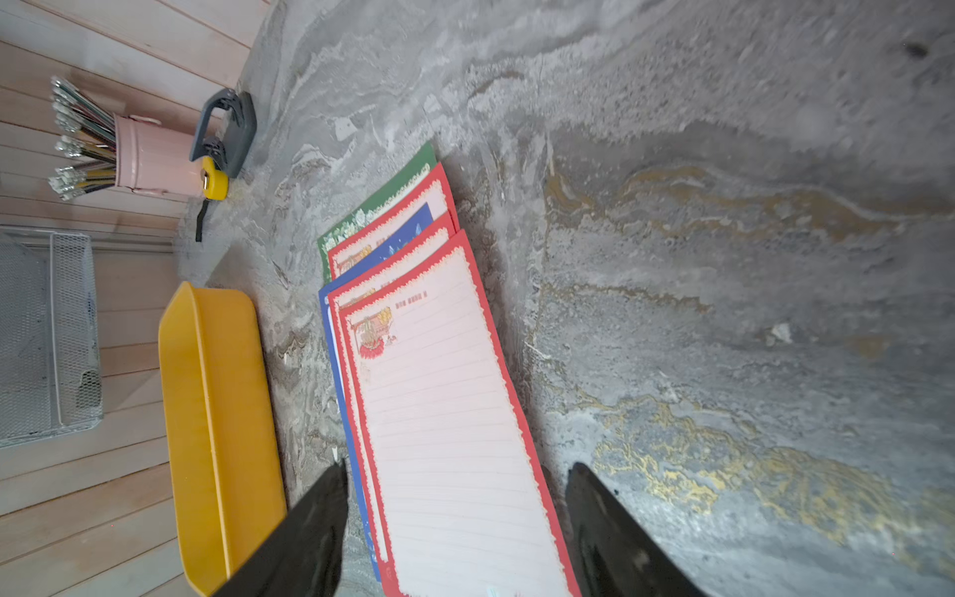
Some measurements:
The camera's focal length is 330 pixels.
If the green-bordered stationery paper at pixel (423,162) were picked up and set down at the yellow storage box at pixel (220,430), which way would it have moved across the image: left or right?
left
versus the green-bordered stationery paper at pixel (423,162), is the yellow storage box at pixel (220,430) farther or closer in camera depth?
farther
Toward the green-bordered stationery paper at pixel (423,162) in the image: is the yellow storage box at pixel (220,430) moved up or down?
up
